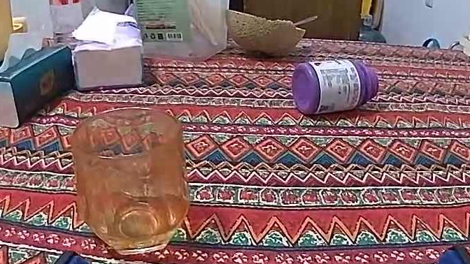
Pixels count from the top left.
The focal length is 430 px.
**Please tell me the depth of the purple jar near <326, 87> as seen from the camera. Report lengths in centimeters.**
Measured from the camera, the purple jar near <326, 87> is 49.0 cm away.

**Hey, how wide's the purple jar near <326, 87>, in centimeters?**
A grasp on the purple jar near <326, 87> requires a jaw opening of about 6.2 cm.

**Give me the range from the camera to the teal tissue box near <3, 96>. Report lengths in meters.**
The teal tissue box near <3, 96> appears at a camera distance of 0.444 m.

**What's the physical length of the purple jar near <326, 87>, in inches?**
In the real world, the longest dimension of the purple jar near <326, 87> is about 4.2 in.

